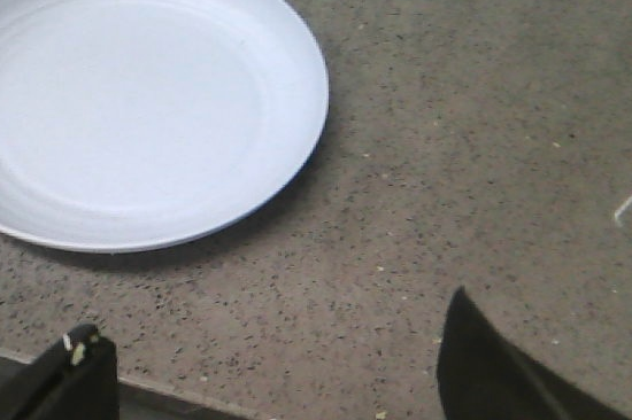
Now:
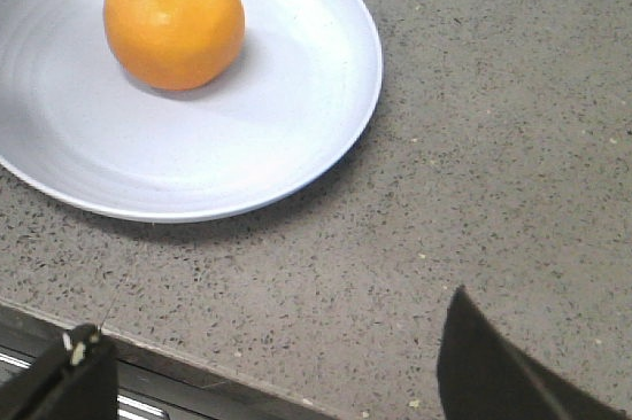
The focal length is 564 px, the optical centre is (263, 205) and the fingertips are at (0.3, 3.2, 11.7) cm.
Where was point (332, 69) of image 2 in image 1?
[281, 91]
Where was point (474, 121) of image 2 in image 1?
[422, 133]
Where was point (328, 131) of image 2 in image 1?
[280, 151]
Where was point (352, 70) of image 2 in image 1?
[300, 91]
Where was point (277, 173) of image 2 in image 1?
[233, 196]
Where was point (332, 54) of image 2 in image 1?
[280, 76]
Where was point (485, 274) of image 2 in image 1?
[442, 282]
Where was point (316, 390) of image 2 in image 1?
[284, 409]
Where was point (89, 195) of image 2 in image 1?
[44, 230]
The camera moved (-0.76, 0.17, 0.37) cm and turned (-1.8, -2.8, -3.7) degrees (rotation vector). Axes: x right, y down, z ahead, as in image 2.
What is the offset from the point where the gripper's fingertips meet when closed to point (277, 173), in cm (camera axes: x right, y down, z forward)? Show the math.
Same point in image 1: (233, 196)
Lens distortion: small
With the camera's turn undone = (233, 196) rotated by (1.8, 2.8, 3.7) degrees = (262, 177)
Shift in x = 262 - 277 = -15 px
Pixels from centre = 262 - 263 = -1 px
Depth = (focal length * move right - pixels from centre * move ahead) / shift = (564 * (-0.76) - (-1) * 0.37) / (-15) = (-428.64 - (-0.37)) / (-15) = -428.27 / (-15) = 28.6 cm
Right of the camera = (x - centre x) * depth / focal length = (277 - 263) * 28.6 / 564 = 0.7 cm
Down from the camera = (y - centre y) * depth / focal length = (173 - 205) * 28.6 / 564 = -1.6 cm
Offset = (right, down, depth) - fingertips = (0.7, -1.6, 28.6) - (0.3, 3.2, 11.7) = (0.4, -4.8, 16.9) cm
Between the fingers? no
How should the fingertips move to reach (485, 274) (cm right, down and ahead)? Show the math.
Same point in image 1: (442, 282)
Lens distortion: small
With the camera's turn undone = (442, 282) rotated by (1.8, 2.8, 3.7) degrees = (467, 278)
Shift in x = 467 - 485 = -18 px
Pixels from centre = 467 - 263 = 204 px
Depth = (focal length * move right - pixels from centre * move ahead) / shift = (564 * (-0.76) - 204 * 0.37) / (-18) = (-428.64 - 75.48) / (-18) = -504.12 / (-18) = 28.0 cm
Right of the camera = (x - centre x) * depth / focal length = (485 - 263) * 28.0 / 564 = 11.0 cm
Down from the camera = (y - centre y) * depth / focal length = (274 - 205) * 28.0 / 564 = 3.4 cm
Offset = (right, down, depth) - fingertips = (11.0, 3.4, 28.0) - (0.3, 3.2, 11.7) = (10.7, 0.2, 16.3) cm
Between the fingers? no
